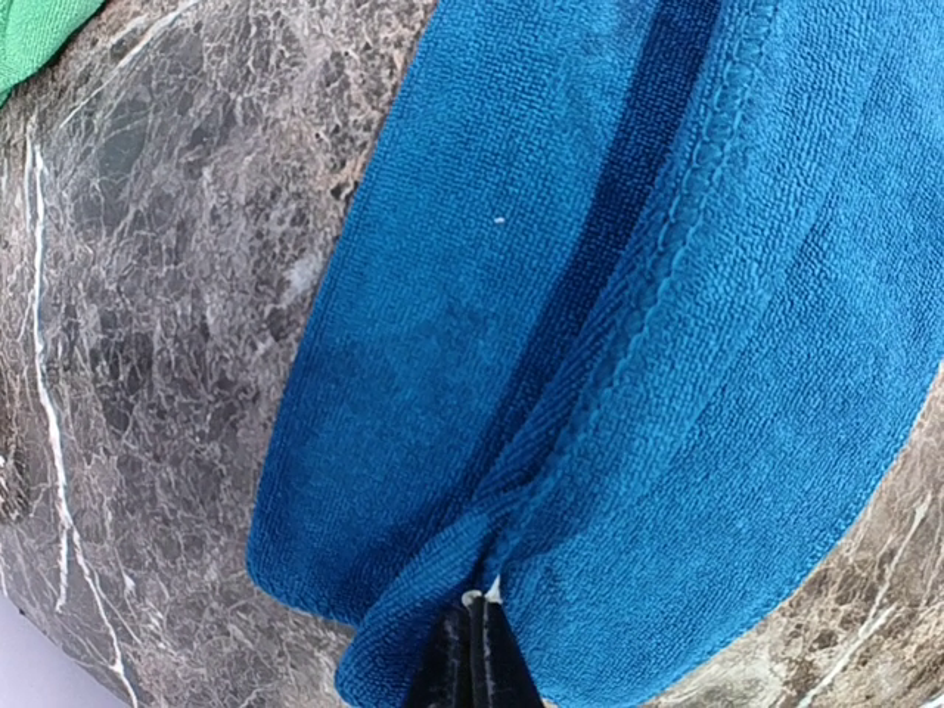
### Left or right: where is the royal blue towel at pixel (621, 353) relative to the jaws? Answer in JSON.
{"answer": "right"}

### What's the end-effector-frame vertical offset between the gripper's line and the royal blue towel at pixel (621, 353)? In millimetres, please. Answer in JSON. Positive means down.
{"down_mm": -50}

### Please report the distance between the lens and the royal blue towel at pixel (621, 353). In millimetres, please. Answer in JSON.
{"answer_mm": 92}

